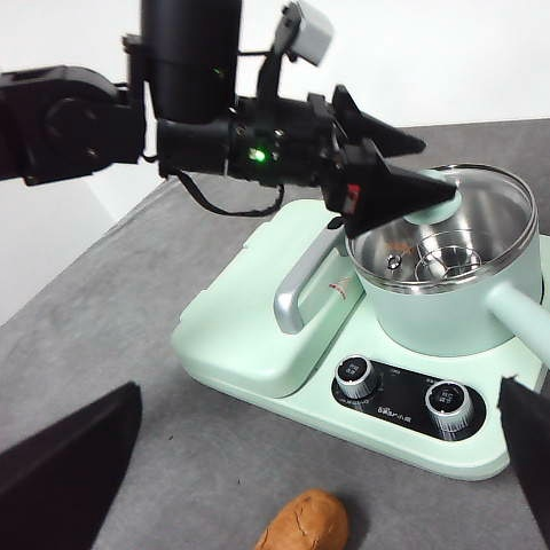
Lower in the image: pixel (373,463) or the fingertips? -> pixel (373,463)
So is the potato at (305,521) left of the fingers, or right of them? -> left
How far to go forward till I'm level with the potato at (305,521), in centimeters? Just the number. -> 18.9
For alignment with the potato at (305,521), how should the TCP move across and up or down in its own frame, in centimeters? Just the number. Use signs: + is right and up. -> -1.1, -24.1
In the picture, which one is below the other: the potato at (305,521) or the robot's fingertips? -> the potato at (305,521)
